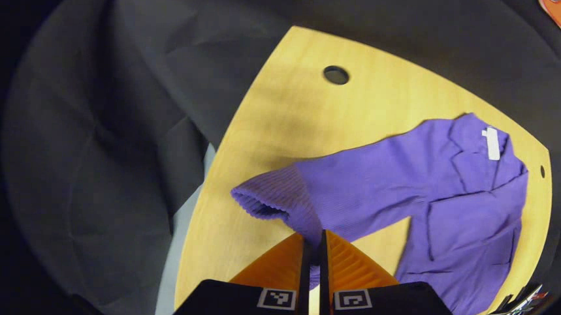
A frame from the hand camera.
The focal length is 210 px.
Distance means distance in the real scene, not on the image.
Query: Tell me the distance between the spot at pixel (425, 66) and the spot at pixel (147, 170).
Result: 41.3 inches
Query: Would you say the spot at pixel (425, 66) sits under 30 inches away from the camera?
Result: yes
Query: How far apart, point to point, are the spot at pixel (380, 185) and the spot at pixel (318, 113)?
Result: 7.3 inches
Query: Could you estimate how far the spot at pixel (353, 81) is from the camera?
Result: 15.6 inches
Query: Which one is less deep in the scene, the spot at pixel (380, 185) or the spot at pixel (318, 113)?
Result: the spot at pixel (380, 185)
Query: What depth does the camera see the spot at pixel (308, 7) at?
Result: 13.4 inches
